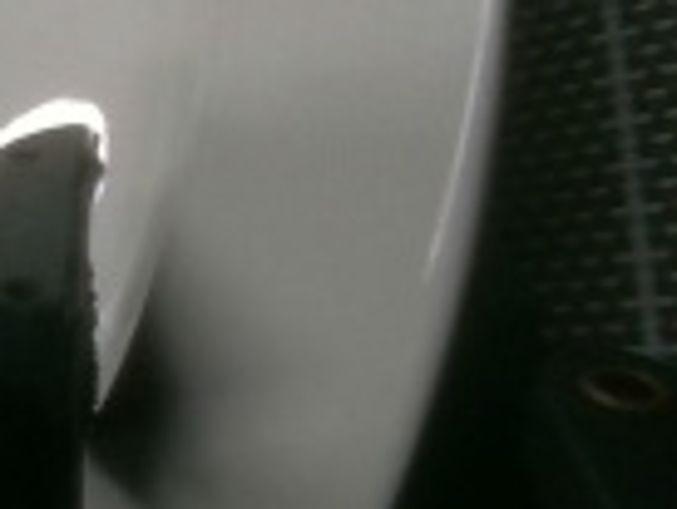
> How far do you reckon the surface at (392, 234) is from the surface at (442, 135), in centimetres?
~0.7 centimetres
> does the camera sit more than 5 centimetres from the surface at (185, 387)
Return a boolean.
True
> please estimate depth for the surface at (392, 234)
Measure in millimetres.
~66 millimetres
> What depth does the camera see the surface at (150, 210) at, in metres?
~0.094 metres
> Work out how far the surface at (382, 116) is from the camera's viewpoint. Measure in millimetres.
~67 millimetres
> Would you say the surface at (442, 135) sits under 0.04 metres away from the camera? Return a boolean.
False
